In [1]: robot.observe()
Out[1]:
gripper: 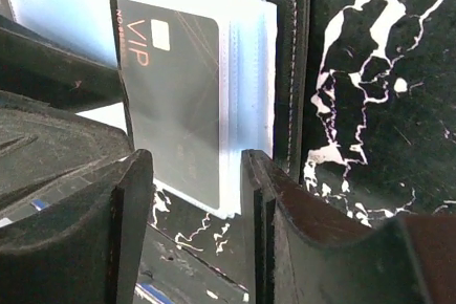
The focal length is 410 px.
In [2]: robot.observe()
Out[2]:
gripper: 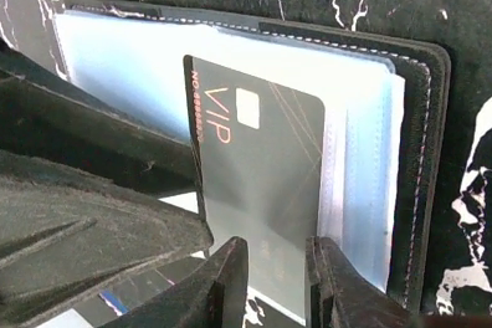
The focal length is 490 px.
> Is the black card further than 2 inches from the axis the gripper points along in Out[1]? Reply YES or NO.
NO.
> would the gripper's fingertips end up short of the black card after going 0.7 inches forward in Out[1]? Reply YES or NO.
YES.
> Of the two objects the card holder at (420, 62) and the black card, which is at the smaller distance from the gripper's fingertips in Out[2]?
black card
